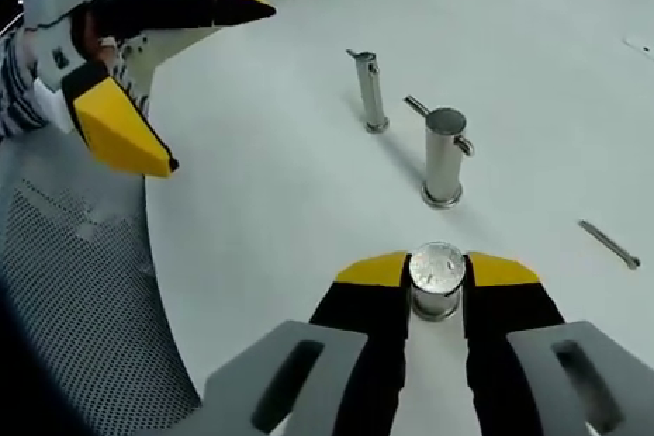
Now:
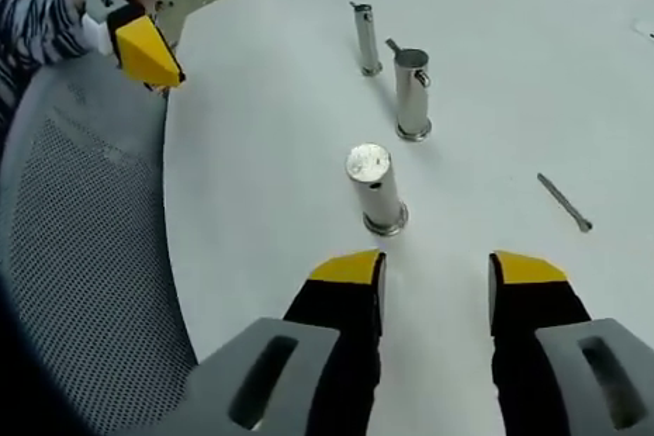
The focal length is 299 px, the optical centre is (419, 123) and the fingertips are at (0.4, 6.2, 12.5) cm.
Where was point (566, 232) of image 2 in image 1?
[615, 273]
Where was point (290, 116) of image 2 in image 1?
[293, 190]
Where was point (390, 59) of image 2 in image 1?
[413, 121]
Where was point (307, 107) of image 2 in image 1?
[311, 178]
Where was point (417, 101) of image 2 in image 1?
[450, 167]
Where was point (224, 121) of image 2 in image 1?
[217, 200]
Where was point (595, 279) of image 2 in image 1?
[647, 310]
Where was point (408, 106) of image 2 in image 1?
[440, 172]
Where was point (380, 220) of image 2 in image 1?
[436, 310]
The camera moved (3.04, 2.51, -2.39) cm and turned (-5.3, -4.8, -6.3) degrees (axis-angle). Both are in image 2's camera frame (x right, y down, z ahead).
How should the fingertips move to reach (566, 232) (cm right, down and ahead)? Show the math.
Match in image 1: (615, 273)
Lens distortion: too large to triangulate
Estimated depth ≈ 16.1 cm
Right of the camera ≈ 9.1 cm
Down from the camera ≈ 6.8 cm
From the fingertips = (right, down, depth) − fingertips = (9.1, 6.8, 16.1) − (0.4, 6.2, 12.5) = (8.7, 0.6, 3.6) cm
Would closing now pinch that exact spot? no
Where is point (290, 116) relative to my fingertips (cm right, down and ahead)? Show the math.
Match in image 1: (293, 190)
Lens distortion: too large to triangulate
Estimated depth ≈ 22.5 cm
Right of the camera ≈ -10.4 cm
Down from the camera ≈ -0.6 cm
From the fingertips = (right, down, depth) − fingertips = (-10.4, -0.6, 22.5) − (0.4, 6.2, 12.5) = (-10.8, -6.8, 10.0) cm
Would closing now pinch that exact spot? no
